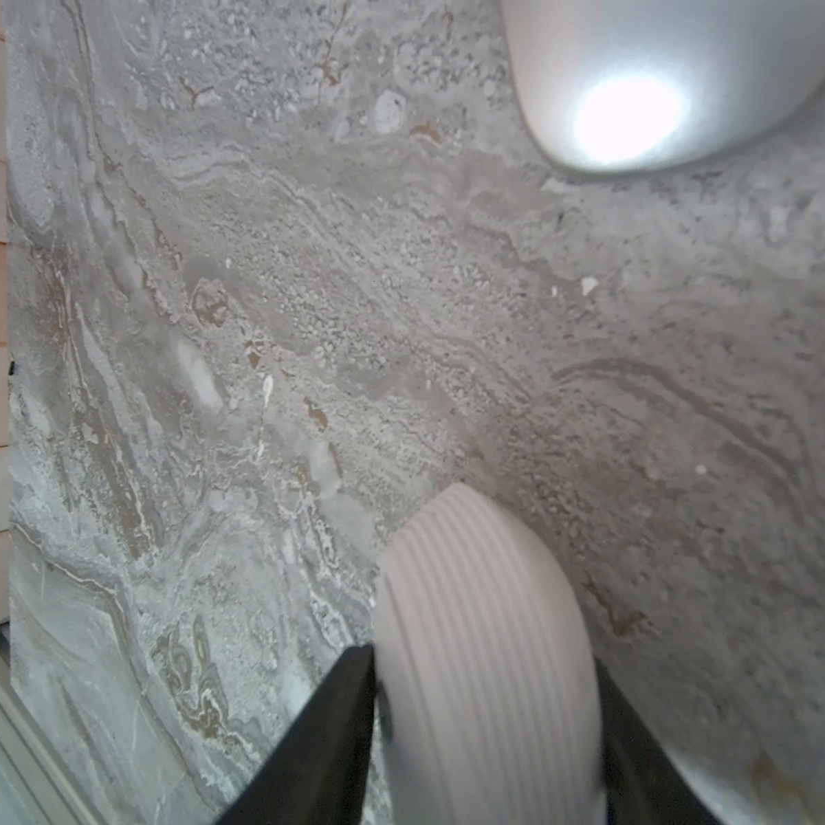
fingertip advance needed to reach the silver mouse @ [680, 78]: 29 mm
sideways offset of the silver mouse @ [680, 78] from fingertips: right by 34 mm
in-hand camera vertical offset from the gripper axis to the silver mouse @ [680, 78]: up by 99 mm
